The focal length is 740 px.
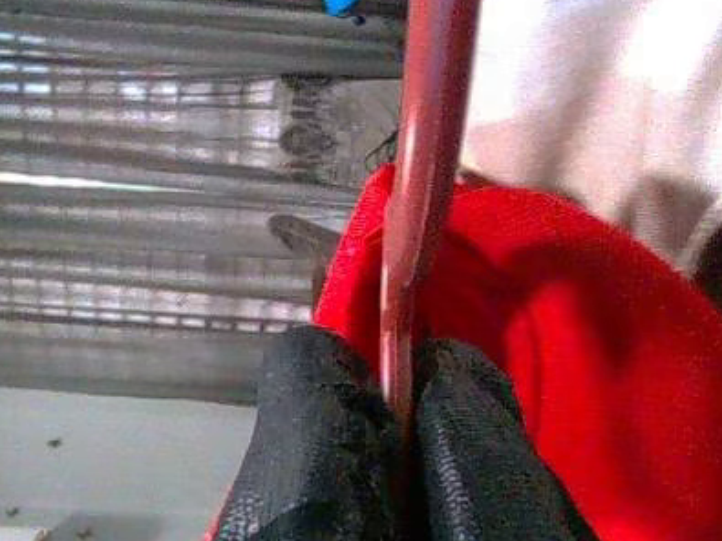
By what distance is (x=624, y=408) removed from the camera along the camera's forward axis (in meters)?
0.12

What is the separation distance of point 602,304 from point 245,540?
0.08 metres

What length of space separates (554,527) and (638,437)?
0.06m

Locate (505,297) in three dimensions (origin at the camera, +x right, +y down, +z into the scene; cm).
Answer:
(2.4, 0.5, 12.7)

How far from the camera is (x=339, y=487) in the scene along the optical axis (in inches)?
2.47

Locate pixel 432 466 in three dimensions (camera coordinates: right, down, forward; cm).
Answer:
(0.7, 1.9, 7.1)

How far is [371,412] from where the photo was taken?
0.07 meters

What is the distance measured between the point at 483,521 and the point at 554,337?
6.6 centimetres

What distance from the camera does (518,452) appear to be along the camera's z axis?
0.233 ft

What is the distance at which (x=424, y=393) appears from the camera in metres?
0.08

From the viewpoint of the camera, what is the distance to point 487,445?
71 millimetres

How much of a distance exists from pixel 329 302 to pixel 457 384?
0.102 ft

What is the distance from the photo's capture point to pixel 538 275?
124 mm

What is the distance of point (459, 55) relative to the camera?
68mm

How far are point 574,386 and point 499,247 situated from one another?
2.6 cm

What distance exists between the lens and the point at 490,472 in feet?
0.22

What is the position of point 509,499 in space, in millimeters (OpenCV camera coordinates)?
(13, 20, 66)
